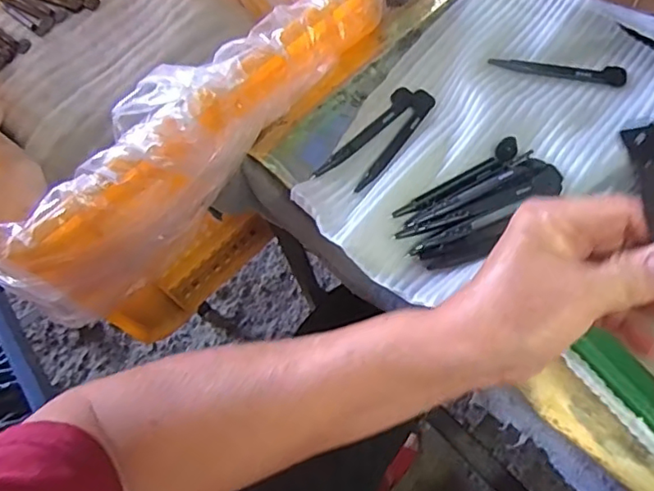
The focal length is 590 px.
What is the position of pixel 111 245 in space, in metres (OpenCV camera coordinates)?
(-0.148, -0.002, 0.416)

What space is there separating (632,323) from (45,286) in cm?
36.8

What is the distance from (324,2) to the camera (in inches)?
16.48

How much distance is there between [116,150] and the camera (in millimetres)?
385

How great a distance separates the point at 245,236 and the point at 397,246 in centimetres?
27.2

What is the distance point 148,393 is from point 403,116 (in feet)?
0.809

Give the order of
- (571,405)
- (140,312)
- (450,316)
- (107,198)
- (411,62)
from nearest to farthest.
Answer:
(450,316) → (571,405) → (107,198) → (411,62) → (140,312)

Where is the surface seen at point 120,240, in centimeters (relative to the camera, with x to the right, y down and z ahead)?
(-14.3, -0.5, 41.9)

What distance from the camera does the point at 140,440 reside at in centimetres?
29.1

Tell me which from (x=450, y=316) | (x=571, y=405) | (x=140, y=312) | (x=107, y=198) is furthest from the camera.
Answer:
(x=140, y=312)

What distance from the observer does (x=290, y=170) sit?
1.356ft

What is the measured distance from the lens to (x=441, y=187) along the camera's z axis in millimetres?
387

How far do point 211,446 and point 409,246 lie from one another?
163 mm

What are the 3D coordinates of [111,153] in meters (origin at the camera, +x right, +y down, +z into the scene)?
(-0.139, -0.061, 0.385)

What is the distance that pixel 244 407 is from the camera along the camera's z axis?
0.286m

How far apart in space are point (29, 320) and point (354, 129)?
695 mm

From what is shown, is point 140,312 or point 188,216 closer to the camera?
point 188,216

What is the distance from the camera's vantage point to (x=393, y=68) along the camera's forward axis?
0.435 metres

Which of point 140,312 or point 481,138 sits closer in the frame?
point 481,138

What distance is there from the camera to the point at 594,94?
40.7 centimetres

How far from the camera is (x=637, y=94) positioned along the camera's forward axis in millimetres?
403

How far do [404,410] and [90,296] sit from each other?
278 millimetres

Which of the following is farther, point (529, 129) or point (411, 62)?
point (411, 62)
